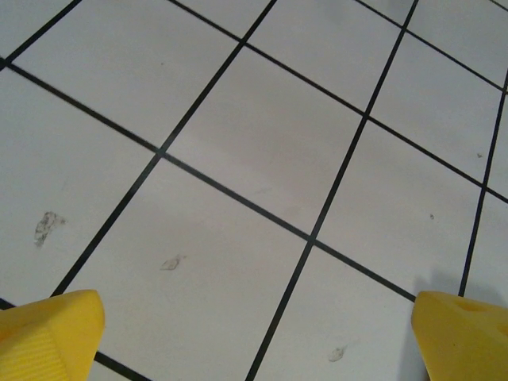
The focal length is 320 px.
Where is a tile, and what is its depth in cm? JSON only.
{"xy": [136, 61], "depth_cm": 19.3}
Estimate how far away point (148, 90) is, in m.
0.188
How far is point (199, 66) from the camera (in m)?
0.202
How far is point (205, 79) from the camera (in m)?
0.200
